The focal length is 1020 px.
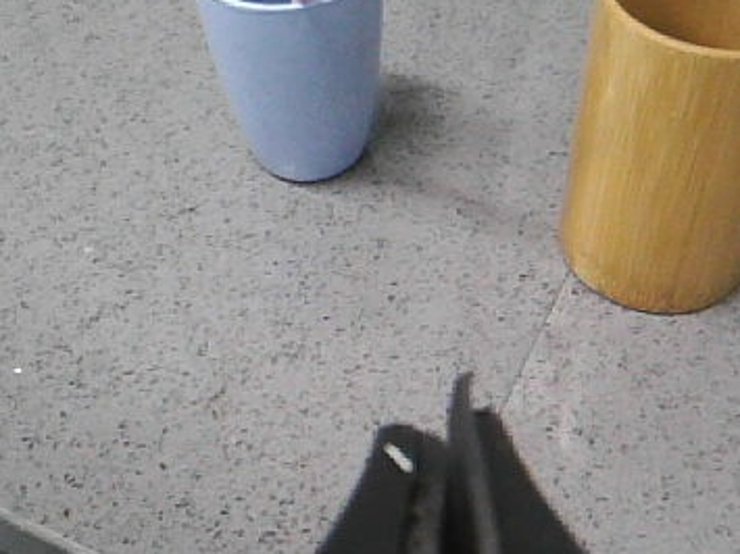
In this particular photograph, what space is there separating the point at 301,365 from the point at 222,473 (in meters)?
0.053

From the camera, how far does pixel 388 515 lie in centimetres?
9.2

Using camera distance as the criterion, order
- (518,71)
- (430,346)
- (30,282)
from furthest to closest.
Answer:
(518,71)
(30,282)
(430,346)

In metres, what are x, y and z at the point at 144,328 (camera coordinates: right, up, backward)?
(-0.090, -0.020, -0.420)

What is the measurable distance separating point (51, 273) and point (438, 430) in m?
0.179

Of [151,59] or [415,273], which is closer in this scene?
[415,273]

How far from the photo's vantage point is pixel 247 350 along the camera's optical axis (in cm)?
41.0

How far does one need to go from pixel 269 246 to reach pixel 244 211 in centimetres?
2.5

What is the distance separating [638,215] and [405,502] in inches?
11.92

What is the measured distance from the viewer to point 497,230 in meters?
0.447

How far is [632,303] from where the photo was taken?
41.1 cm

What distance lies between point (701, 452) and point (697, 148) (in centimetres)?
11.1

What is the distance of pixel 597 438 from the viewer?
0.378 meters

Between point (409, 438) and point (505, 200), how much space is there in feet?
1.173

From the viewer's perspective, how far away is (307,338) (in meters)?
0.414

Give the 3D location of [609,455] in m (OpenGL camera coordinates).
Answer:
(0.087, -0.065, -0.374)

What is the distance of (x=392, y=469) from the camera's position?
0.101 meters

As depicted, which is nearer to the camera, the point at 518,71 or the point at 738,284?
the point at 738,284

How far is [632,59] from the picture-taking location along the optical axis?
1.096 feet

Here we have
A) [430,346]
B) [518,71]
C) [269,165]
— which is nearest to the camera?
[430,346]

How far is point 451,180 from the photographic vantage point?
468 millimetres

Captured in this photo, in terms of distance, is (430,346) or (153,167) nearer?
(430,346)

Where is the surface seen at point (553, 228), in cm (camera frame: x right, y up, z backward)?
(8.1, 2.1, -44.6)
